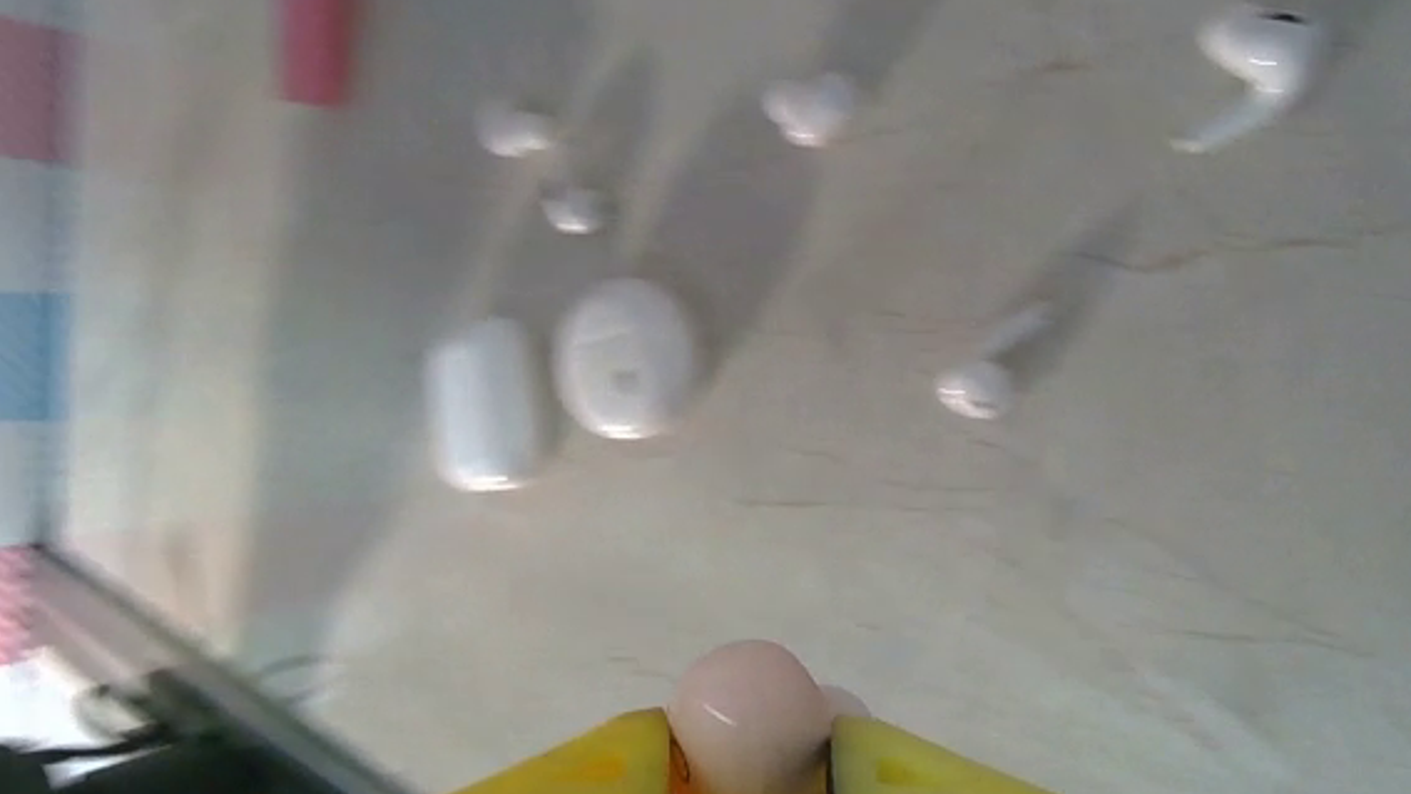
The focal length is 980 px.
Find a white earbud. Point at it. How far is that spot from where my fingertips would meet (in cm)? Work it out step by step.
Where the fingertips would meet: at (750, 770), depth ≈ 9.3 cm
White earbud: at (1262, 48), depth ≈ 19.5 cm
Ahead = object depth − fingertip depth = 19.5 − 9.3 = 10.2 cm
Right of the fingertips ≈ 10.5 cm
Down from the fingertips ≈ -10.6 cm
Distance = √(ahead² + right² + down²) = √(10.2² + 10.5² + (-10.6)²) = 18.1 cm
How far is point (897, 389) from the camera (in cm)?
25.8
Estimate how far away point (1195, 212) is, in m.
0.212
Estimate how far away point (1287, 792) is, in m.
0.204
